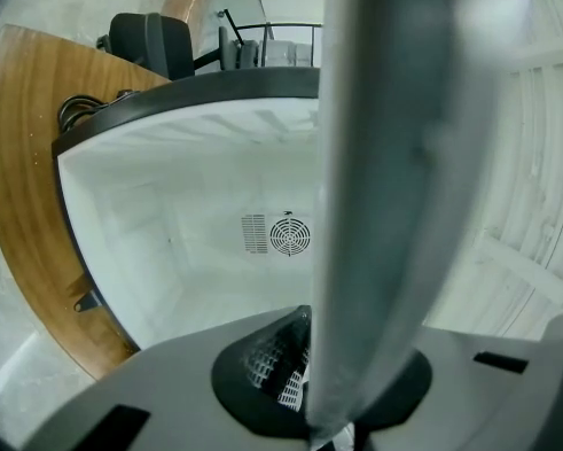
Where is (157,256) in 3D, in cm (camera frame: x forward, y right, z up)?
(30.9, -24.1, -5.8)

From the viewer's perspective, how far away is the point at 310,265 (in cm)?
38.2

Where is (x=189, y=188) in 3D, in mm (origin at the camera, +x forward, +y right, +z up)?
(344, -190, 74)

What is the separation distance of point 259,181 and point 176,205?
191 mm

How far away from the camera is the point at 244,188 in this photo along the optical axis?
335mm

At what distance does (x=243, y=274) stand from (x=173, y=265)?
0.514ft

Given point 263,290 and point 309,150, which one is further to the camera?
point 263,290

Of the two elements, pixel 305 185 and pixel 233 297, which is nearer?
pixel 305 185

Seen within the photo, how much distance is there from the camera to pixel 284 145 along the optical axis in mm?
298

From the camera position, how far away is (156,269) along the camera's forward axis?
302mm

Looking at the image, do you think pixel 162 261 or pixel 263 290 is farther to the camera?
pixel 263 290

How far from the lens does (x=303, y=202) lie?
332mm

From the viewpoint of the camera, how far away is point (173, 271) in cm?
35.1

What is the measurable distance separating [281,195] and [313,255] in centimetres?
14.7

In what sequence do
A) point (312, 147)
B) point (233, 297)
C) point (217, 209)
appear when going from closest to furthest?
point (312, 147), point (217, 209), point (233, 297)

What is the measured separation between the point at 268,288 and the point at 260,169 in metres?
0.279

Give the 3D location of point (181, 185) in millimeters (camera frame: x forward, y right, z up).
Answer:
(342, -208, 81)

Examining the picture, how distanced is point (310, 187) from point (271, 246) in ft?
0.488

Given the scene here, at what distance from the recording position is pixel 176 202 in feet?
1.156

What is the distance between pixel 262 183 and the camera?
0.328 meters

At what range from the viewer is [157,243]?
1.023 feet

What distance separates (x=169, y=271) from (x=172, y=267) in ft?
0.041

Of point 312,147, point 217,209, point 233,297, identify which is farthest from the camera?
point 233,297
